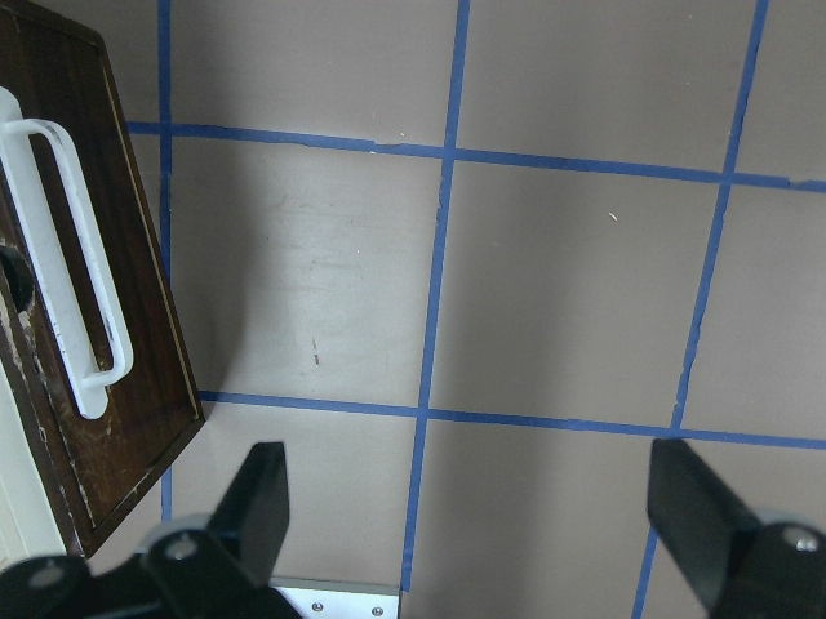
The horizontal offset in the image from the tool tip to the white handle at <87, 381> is 8.9 in left.
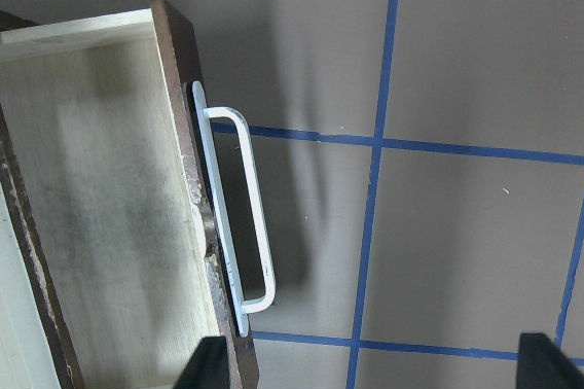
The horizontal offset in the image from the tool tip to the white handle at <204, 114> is 4.6 in left.
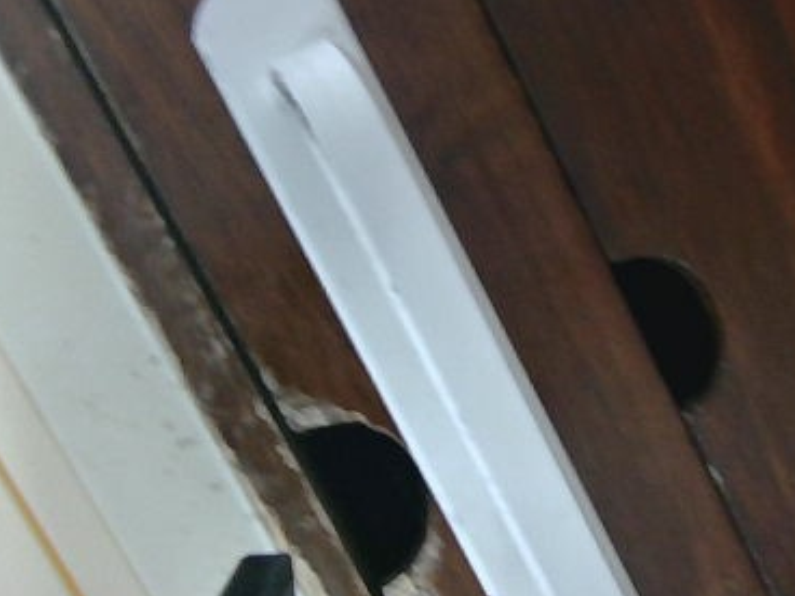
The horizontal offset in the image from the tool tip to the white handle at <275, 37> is 2.5 in left.
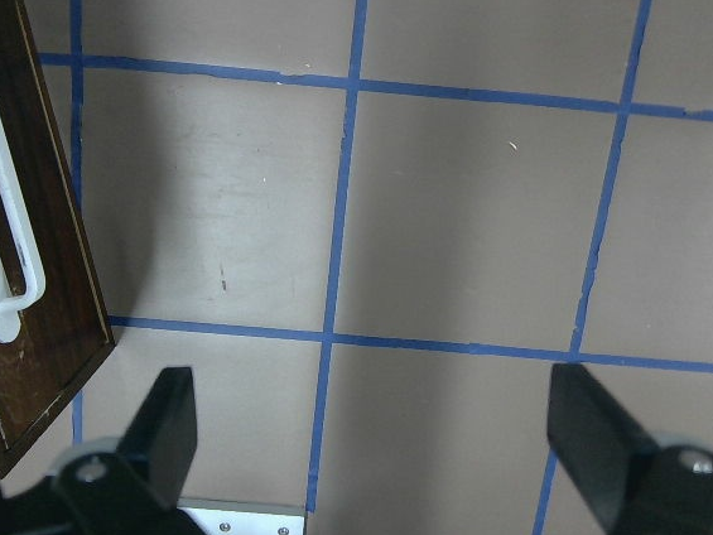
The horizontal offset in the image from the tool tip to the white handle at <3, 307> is 8.8 in left.
